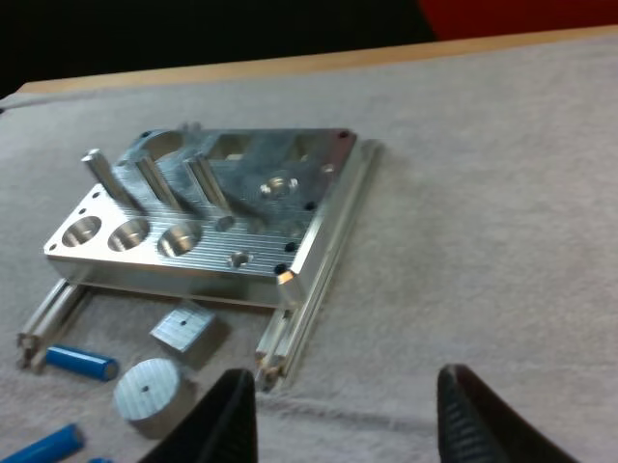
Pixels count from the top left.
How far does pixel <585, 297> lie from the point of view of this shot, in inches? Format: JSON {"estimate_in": 16.3}
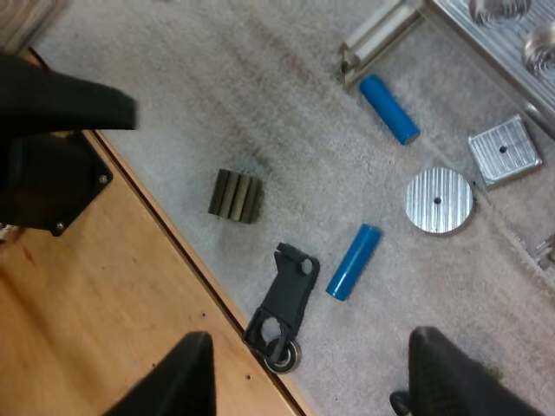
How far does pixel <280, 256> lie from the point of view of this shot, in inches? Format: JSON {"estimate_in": 17.8}
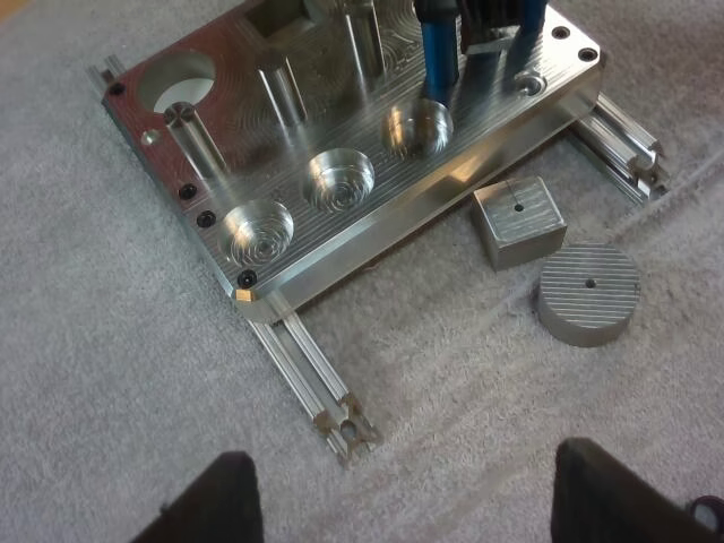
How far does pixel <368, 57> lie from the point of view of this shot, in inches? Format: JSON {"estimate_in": 15.2}
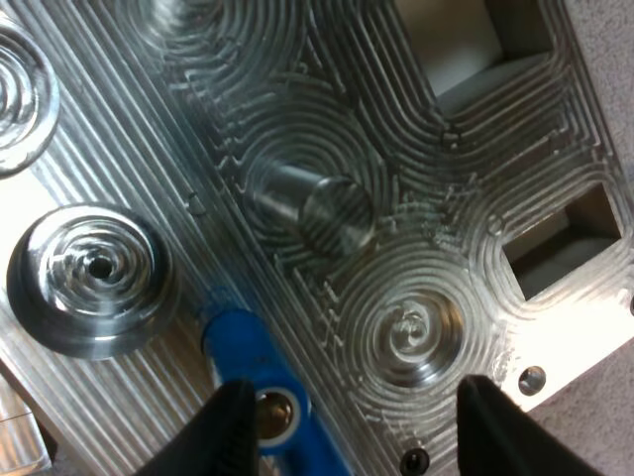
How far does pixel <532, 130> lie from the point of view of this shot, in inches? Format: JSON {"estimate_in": 7.2}
